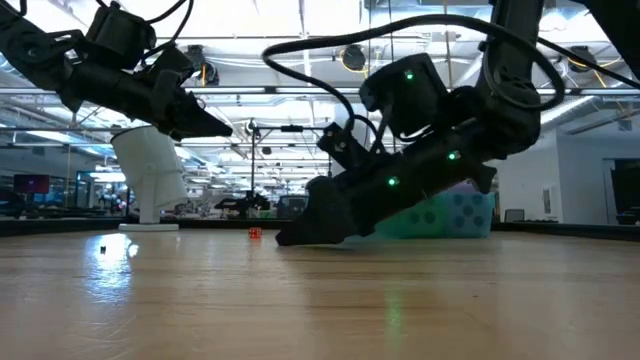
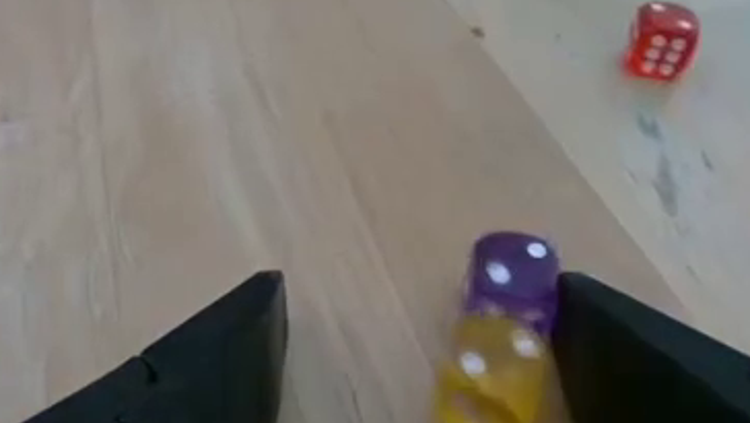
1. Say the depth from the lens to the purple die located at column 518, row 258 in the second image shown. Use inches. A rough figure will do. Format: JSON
{"answer_in": 4}
